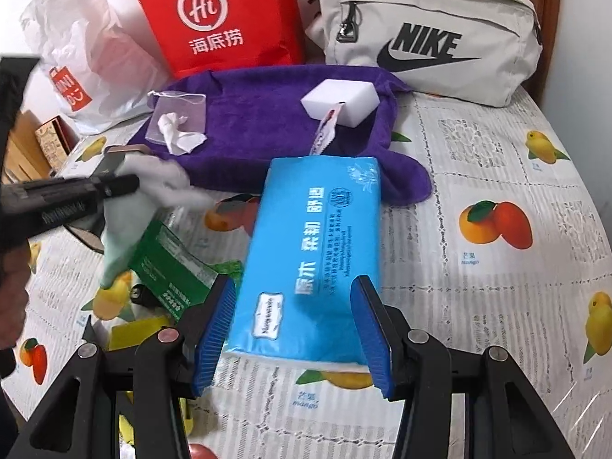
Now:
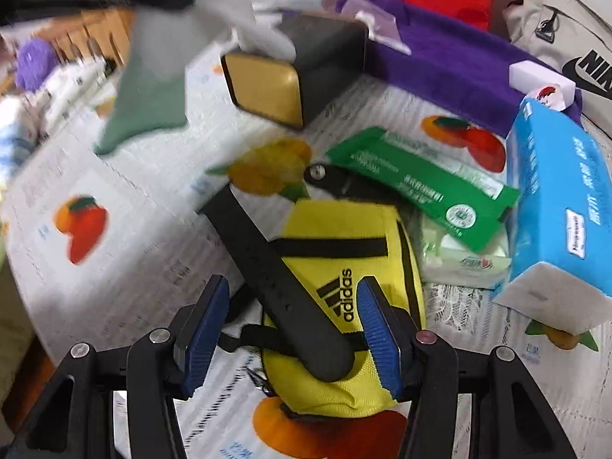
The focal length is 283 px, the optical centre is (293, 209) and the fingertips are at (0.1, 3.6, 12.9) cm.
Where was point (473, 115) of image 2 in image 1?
[249, 186]
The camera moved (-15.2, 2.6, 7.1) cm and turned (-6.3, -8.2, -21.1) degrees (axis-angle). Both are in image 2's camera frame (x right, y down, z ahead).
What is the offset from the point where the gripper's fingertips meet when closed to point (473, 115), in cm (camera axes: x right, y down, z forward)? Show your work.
In image 1: (249, 186)
Lens distortion: too large to triangulate
Estimated depth ≈ 21.0 cm
Right of the camera ≈ 16.6 cm
Down from the camera ≈ -8.7 cm
Offset = (right, down, depth) - fingertips = (16.6, -8.7, 21.0) - (0.1, 3.6, 12.9) = (16.5, -12.3, 8.1) cm
Between the fingers? no
